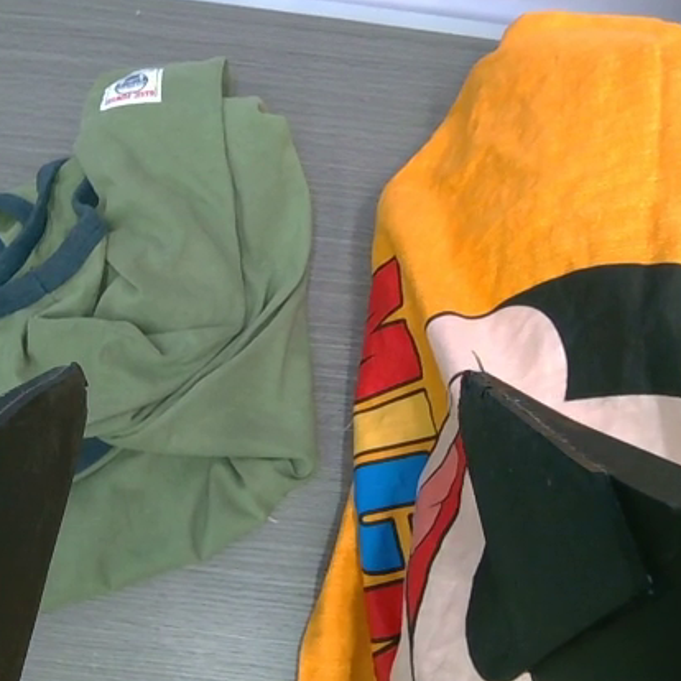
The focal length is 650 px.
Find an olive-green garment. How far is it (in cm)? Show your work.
Pixel: (176, 311)
Edges: (76, 141), (213, 551)
Size in pixels = sqrt((213 - 76)**2 + (551 - 141)**2) = 432 px
True size ~ 25.6 cm
Depth = focal length * true size / size in pixels = 650 * 25.6 / 432 = 38.5 cm
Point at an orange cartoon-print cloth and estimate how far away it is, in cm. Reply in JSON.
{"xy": [591, 240], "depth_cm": 26.5}
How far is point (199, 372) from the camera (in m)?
0.363
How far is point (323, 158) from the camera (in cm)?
46.2
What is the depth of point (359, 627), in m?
0.335
